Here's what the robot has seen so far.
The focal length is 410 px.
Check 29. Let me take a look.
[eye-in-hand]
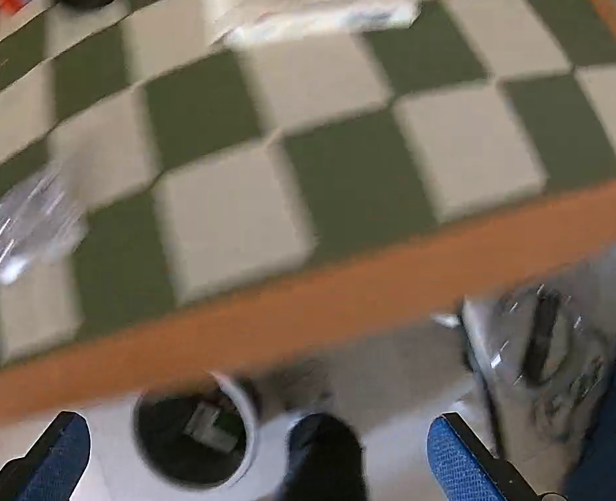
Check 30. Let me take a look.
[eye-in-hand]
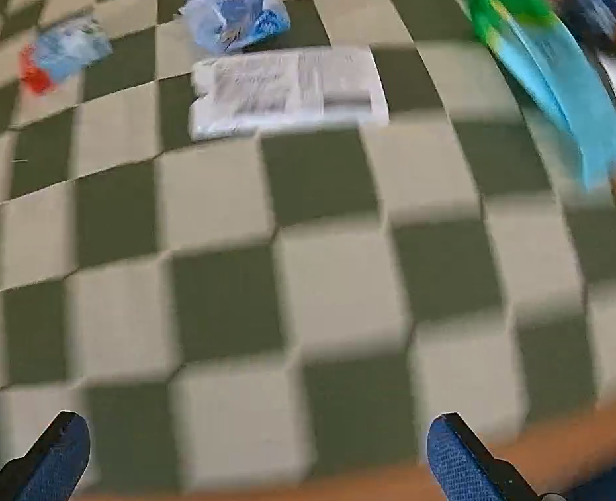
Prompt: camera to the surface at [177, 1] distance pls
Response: I'd estimate 31.7 cm.

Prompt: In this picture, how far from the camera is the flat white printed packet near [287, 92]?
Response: The flat white printed packet near [287, 92] sits about 27.9 cm away.

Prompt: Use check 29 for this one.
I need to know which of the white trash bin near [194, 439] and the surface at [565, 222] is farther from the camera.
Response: The white trash bin near [194, 439], by depth.

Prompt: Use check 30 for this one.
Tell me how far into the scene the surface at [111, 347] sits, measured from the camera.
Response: Roughly 22.8 cm.

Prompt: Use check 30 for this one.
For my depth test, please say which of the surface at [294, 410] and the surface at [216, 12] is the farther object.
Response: The surface at [216, 12] is further.

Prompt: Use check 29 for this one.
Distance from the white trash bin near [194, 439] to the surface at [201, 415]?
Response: Around 6.2 cm.

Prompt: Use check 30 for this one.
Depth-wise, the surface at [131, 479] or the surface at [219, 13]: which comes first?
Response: The surface at [131, 479], I think.

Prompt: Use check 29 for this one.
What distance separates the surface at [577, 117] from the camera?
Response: The surface at [577, 117] sits about 21.5 cm away.

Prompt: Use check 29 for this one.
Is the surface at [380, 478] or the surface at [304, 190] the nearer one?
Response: The surface at [304, 190] is nearer.

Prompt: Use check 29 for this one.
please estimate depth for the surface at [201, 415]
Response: I'd say 76.5 cm.

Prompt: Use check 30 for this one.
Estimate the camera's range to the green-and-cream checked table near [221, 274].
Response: The camera is 24.3 cm from the green-and-cream checked table near [221, 274].

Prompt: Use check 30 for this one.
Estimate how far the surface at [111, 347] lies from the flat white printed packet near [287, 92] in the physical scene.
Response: About 21.3 cm apart.

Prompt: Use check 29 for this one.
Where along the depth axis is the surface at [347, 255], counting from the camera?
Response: I'd say 20.7 cm.

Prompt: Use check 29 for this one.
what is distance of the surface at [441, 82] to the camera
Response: 22.2 cm or so.

